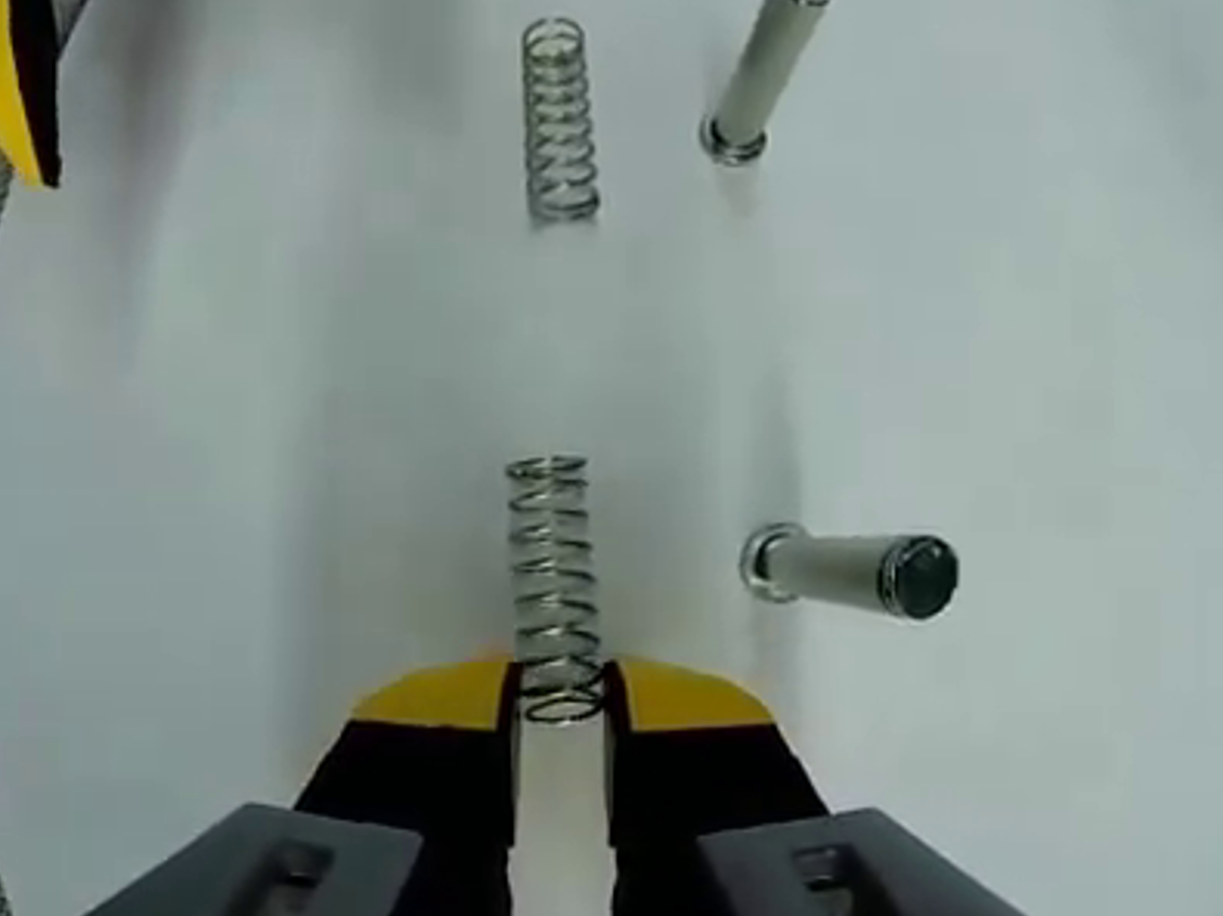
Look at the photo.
Where in the image can you see the held spring?
(552, 543)
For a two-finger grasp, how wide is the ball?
This photo doesn't show any ball.
